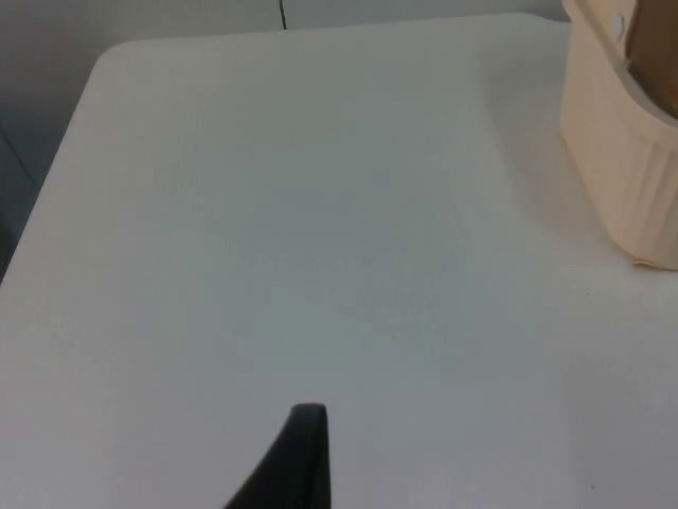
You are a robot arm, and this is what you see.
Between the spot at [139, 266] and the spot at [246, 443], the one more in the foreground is the spot at [246, 443].
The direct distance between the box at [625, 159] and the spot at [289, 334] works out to 26.5 centimeters.
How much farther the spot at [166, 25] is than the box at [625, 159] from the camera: 29.5 centimeters.
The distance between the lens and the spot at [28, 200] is 96.1 centimeters.
